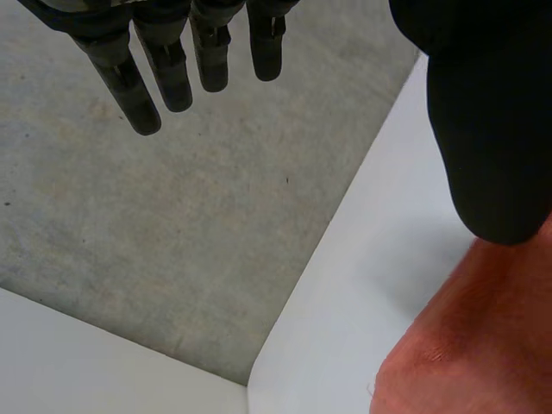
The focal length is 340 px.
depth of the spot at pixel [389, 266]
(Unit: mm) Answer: Around 353 mm.
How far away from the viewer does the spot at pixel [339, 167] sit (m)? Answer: Roughly 0.579 m.
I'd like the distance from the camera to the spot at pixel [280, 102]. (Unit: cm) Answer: Depth: 55.0 cm.
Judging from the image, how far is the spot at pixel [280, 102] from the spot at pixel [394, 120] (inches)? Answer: About 7.2 in apart.
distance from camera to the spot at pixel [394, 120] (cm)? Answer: Approximately 53.4 cm.
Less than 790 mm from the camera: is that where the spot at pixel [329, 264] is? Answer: yes
